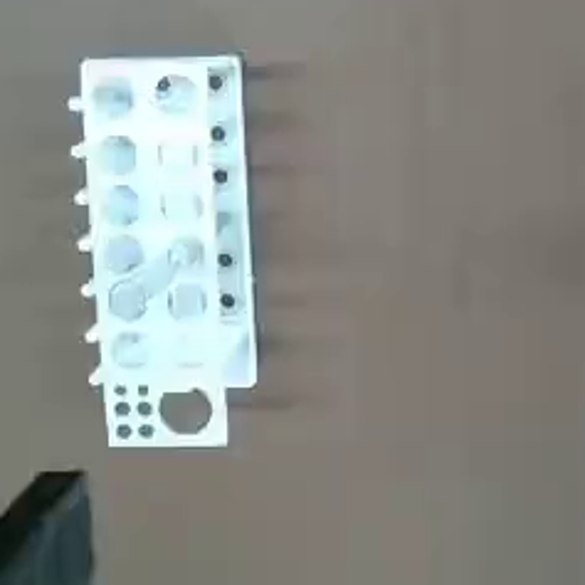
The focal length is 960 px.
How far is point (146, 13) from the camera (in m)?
0.609
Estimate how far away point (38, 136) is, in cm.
62.3
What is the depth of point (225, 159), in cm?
61.2
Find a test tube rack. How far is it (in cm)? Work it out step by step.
Location: (161, 250)
Edge pixels: (155, 58), (175, 445)
Span in the image = √((175 - 155)² + (445 - 58)²) = 388 px
Real span ≈ 22.1 cm
Depth = focal length · real span / span in the image = 960 · 22.1 / 388 = 54.7 cm
